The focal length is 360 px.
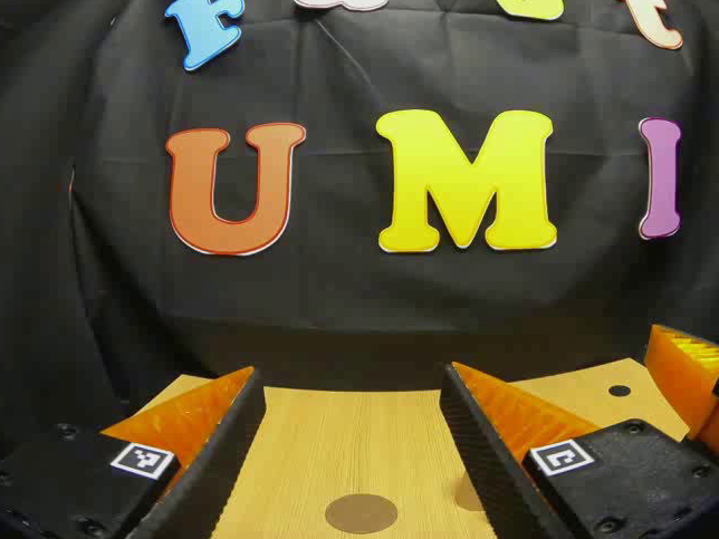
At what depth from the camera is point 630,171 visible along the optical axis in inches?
22.01

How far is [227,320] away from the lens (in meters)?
0.631

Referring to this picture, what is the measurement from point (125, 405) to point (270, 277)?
0.539 meters

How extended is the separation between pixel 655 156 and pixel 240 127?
85.8cm

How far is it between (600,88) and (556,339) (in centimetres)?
61.5

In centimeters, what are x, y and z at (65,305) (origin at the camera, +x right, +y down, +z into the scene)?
(-60.3, 10.8, 55.1)

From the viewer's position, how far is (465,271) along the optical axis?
61.0cm

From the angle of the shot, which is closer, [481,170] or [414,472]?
[414,472]

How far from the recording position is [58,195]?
0.520m

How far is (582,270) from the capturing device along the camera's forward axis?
60.7 cm

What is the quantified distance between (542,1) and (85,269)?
3.996ft

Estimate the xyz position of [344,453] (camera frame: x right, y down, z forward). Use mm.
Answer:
(-21, 303, 452)

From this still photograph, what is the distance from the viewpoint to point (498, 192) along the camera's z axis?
1.920ft

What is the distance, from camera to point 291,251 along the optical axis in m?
0.611

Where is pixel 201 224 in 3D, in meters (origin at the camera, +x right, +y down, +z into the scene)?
(-0.290, -0.087, 0.606)

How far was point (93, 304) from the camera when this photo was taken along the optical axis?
60.3 centimetres

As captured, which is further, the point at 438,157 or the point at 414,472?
the point at 438,157

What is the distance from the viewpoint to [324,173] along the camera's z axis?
592mm

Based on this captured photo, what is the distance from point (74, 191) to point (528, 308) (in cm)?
95.2

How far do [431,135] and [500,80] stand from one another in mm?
202

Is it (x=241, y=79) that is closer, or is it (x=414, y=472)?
(x=414, y=472)
